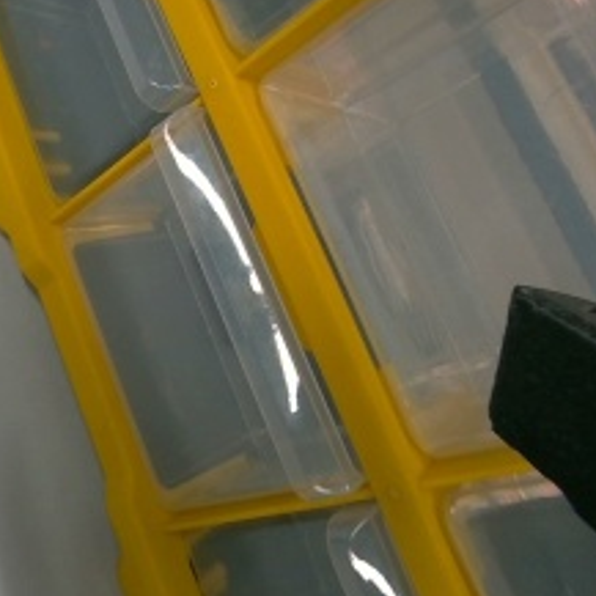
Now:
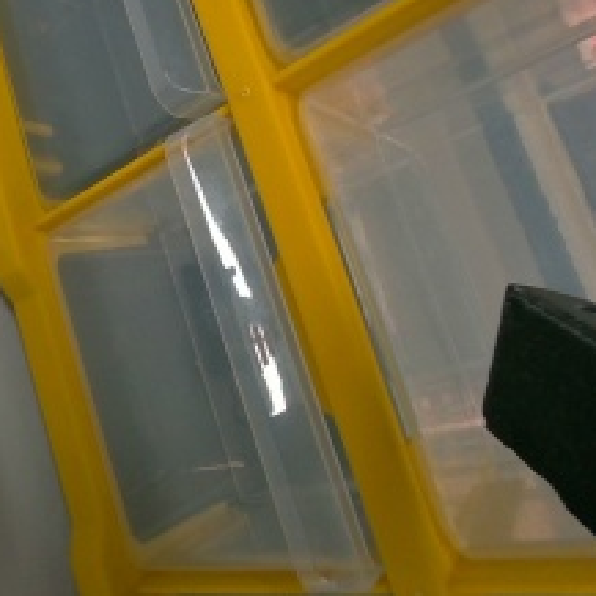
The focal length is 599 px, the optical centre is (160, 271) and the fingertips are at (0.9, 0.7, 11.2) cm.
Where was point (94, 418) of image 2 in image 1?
[119, 387]
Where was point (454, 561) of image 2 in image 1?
[425, 462]
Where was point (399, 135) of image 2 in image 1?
[368, 106]
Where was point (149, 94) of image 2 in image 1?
[134, 95]
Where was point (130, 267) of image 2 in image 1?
[139, 251]
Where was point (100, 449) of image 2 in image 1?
[126, 412]
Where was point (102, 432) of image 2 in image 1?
[127, 398]
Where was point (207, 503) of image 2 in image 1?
[227, 456]
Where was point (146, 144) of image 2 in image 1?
[136, 138]
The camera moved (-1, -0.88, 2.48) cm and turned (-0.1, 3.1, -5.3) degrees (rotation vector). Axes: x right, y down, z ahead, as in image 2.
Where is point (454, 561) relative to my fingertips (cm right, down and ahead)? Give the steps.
Same point in image 1: (425, 462)
Lens distortion: small
With the camera's turn undone = (425, 462) rotated by (0.1, -3.1, 5.3) degrees = (369, 478)
Disparity in x = 369 − 454 = -85 px
Pixels from centre = 369 − 160 = 209 px
Depth = (focal length × move right − pixels from centre × move ahead) ÷ disparity = (599 × (-1) − 209 × 2.48) ÷ (-85) = (-599 − 518.32) ÷ (-85) = -1117.32 ÷ (-85) = 13.1 cm
Right of the camera = (x − centre x) × depth ÷ focal length = (454 − 160) × 13.1 ÷ 599 = 6.4 cm
Down from the camera = (y − centre y) × depth ÷ focal length = (561 − 271) × 13.1 ÷ 599 = 6.3 cm
Offset = (right, down, depth) − fingertips = (6.4, 6.3, 13.1) − (0.9, 0.7, 11.2) = (5.5, 5.6, 1.9) cm
If I closed now, would that point be between the fingertips? no
